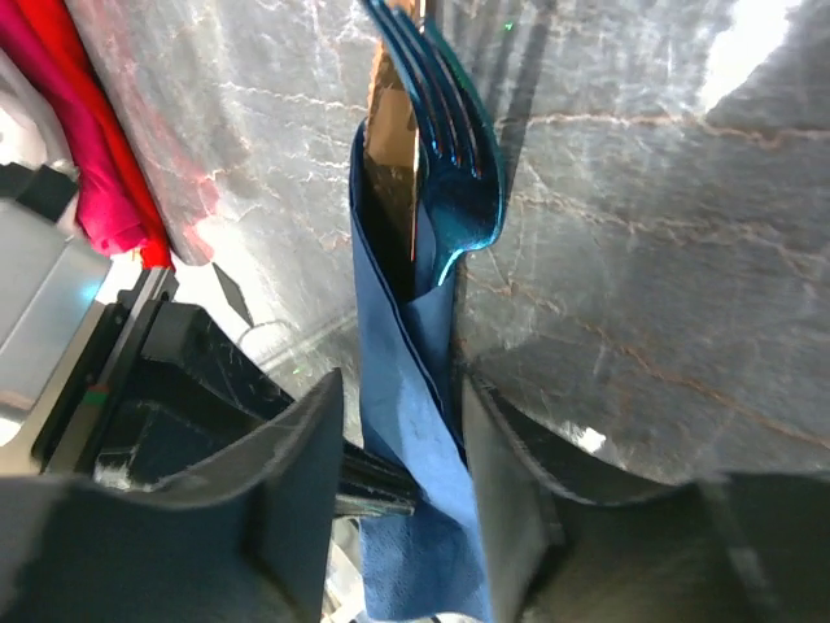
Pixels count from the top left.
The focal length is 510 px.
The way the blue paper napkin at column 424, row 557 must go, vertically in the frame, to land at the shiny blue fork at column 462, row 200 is up.
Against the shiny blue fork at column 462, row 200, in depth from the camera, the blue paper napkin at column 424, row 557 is farther.
